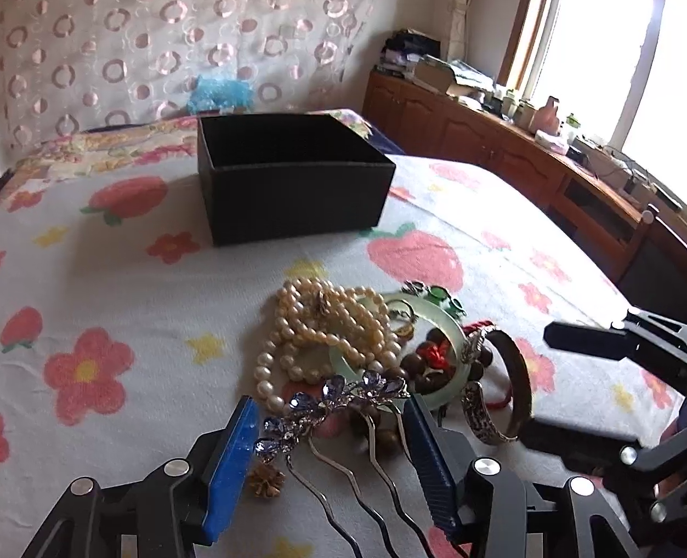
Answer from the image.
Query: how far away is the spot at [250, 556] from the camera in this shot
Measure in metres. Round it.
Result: About 0.09 metres
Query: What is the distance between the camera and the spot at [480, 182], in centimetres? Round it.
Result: About 42 centimetres
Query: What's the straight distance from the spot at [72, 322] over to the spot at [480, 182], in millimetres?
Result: About 465 millimetres
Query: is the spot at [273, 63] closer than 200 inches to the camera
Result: Yes
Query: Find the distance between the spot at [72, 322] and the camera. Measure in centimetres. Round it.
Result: About 14 centimetres
